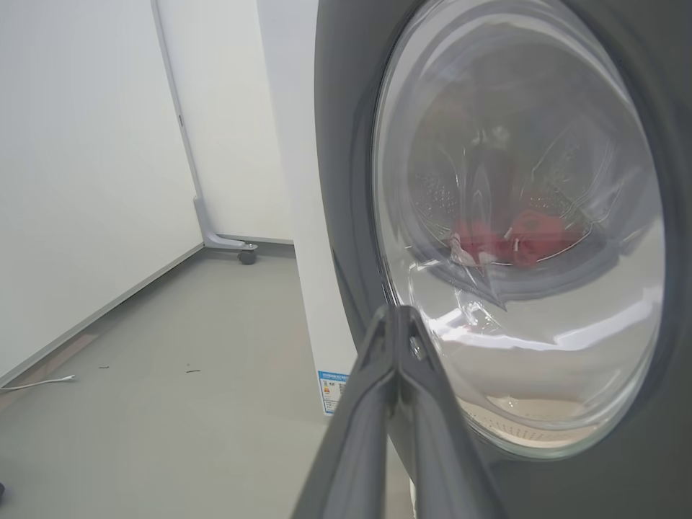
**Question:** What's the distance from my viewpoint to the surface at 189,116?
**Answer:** 110.9 centimeters.

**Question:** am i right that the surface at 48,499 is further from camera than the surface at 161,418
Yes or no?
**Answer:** No.

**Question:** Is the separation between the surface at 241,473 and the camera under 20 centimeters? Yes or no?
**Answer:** No.

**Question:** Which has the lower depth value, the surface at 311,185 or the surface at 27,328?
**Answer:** The surface at 311,185.

